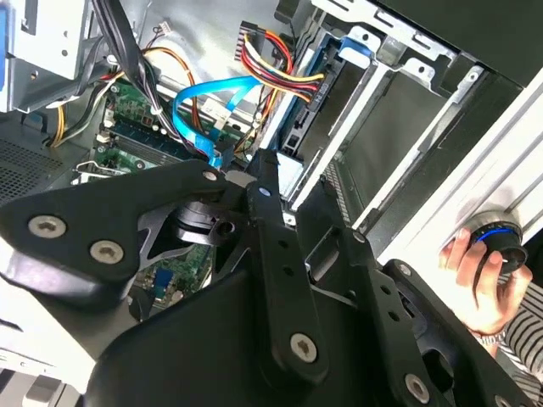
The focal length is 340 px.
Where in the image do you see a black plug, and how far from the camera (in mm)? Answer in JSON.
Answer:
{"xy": [320, 91], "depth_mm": 184}

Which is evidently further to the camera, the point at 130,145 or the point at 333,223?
the point at 130,145

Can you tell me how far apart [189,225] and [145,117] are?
27.0 cm

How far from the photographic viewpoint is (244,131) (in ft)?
1.17

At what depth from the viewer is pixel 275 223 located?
3.91 inches

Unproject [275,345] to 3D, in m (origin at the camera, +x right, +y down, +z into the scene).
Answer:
(0.001, 0.026, 0.061)

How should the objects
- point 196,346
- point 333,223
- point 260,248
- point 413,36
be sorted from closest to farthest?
point 196,346 → point 260,248 → point 333,223 → point 413,36

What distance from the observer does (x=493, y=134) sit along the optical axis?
1.181ft

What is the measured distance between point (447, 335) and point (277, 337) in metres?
0.06

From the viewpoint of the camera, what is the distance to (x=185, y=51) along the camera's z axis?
32.4 cm

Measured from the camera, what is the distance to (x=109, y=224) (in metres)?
0.07

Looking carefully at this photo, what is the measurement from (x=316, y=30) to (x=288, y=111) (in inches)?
2.33

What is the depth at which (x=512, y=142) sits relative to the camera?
1.193ft

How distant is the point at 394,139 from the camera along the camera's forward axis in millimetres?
270

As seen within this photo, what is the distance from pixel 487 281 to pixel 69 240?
1.405ft

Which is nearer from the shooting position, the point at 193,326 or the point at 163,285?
the point at 193,326

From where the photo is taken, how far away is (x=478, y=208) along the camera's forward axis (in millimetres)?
410

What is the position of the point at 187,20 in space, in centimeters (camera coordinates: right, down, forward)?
(-7.6, -16.9, 31.1)
